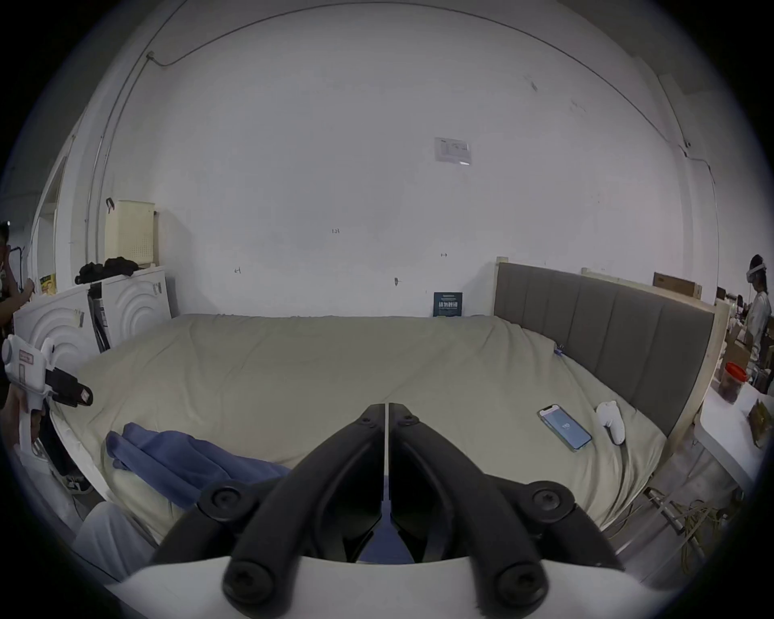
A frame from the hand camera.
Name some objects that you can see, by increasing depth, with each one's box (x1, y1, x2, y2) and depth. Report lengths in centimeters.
1. smartphone: [538, 405, 592, 452]; 35.5 cm
2. dark blue book: [433, 292, 462, 316]; 131.7 cm

